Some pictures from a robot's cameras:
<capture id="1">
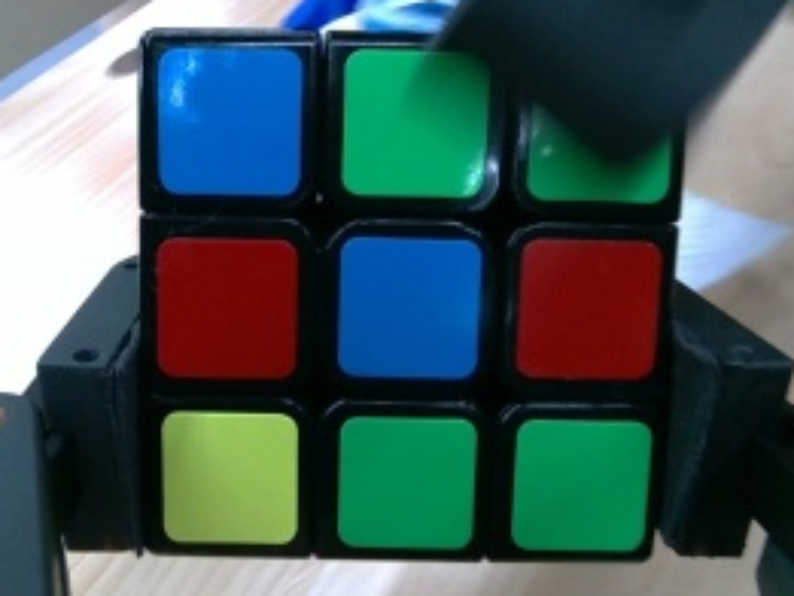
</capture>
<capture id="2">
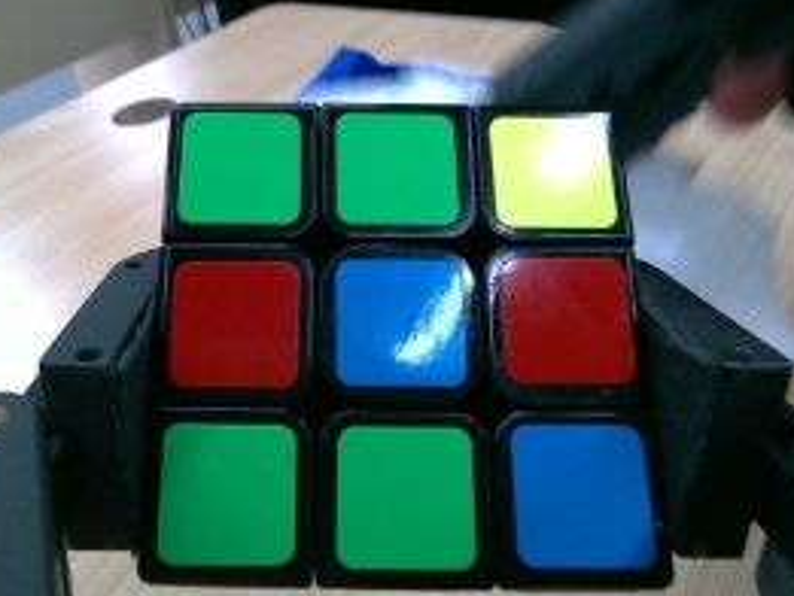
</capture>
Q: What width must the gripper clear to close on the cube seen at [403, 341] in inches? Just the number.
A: 0.7
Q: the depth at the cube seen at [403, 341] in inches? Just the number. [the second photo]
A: 3.3
